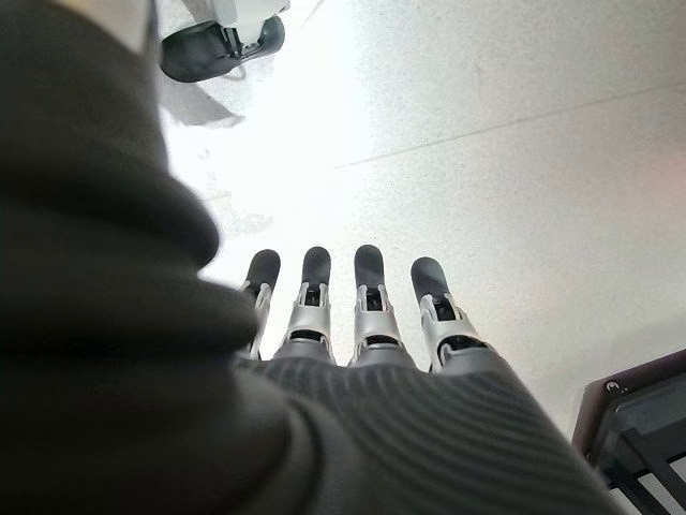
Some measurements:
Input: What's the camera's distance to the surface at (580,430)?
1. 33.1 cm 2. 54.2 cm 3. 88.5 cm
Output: 3
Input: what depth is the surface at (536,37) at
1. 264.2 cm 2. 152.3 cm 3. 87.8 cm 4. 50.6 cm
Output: 4
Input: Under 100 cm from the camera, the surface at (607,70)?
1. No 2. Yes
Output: 2
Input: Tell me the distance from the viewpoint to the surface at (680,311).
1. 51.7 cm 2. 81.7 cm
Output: 2
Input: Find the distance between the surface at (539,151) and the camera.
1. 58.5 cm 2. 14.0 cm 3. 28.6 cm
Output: 1
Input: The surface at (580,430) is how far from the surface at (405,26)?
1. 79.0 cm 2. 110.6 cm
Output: 2
